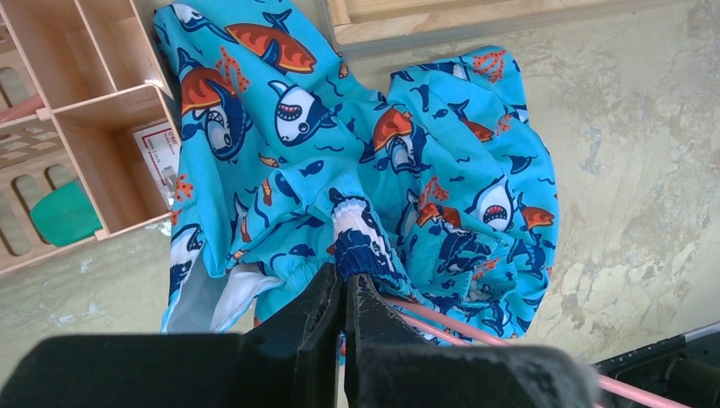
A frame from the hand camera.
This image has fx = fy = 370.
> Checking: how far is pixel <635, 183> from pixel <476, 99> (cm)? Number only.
25.4
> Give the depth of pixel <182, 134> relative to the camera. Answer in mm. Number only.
244
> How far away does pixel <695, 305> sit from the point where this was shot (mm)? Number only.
490
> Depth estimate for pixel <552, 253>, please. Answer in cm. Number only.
38.3
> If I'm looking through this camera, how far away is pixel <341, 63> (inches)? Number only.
13.6
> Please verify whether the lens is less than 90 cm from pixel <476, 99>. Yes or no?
yes
